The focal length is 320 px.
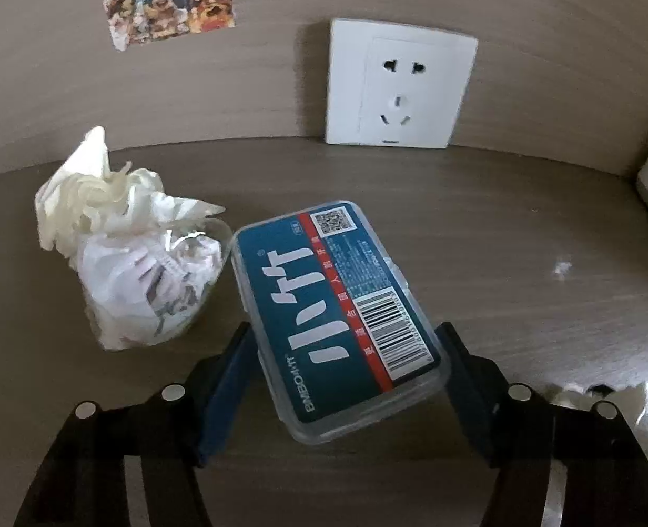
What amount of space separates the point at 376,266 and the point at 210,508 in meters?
0.111

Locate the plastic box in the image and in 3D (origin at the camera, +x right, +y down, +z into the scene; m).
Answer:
(337, 315), at (0.004, 0.017, 0.102)

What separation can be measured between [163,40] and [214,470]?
0.222 m

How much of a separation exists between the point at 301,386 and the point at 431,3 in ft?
0.630

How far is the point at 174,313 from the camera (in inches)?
3.87

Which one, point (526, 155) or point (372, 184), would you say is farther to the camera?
point (526, 155)

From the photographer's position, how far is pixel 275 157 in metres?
0.197

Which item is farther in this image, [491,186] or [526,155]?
[526,155]

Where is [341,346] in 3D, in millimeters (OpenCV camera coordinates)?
(5, 25, 97)

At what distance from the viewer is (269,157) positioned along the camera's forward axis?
0.197m

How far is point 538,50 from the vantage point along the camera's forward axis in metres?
0.137

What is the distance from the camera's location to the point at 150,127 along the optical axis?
19.6cm

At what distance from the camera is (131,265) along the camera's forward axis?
8.7cm

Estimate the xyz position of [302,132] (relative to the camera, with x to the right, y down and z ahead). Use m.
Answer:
(-0.016, -0.088, 0.206)

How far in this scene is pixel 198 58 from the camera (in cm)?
15.7

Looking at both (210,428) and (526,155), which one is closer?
(210,428)

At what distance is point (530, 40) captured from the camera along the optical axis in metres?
0.133

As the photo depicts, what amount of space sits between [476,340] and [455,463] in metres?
0.054
